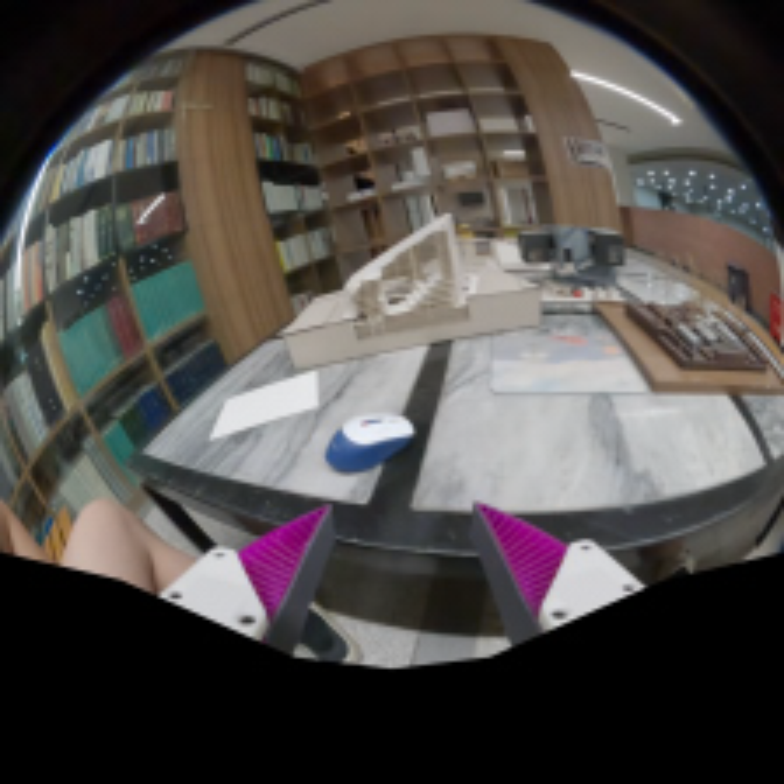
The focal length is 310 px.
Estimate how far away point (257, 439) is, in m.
0.44
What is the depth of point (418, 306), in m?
0.59
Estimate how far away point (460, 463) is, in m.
0.32
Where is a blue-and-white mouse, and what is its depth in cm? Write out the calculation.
Location: (372, 435)
Edges: (327, 460), (408, 420)
Size in pixels = √((408 − 327)² + (460 − 420)²) = 90 px
True size ≈ 10.8 cm
Distance from the camera = focal length × true size / size in pixels = 310 × 10.8 / 90 = 37.2 cm
